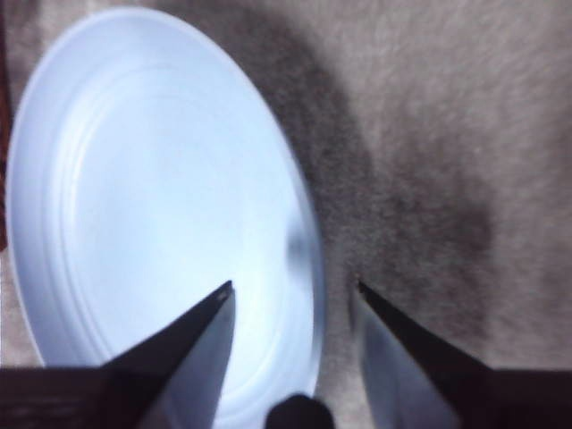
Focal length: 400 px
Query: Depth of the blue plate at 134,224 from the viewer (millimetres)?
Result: about 199 mm
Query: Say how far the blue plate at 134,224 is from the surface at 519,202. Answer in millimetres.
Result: about 166 mm
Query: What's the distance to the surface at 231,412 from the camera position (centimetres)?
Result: about 16.9 cm
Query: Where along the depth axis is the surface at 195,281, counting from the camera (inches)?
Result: about 7.1 in
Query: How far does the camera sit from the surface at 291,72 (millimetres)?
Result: about 149 mm
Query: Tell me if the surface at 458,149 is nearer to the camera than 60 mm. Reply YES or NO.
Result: NO
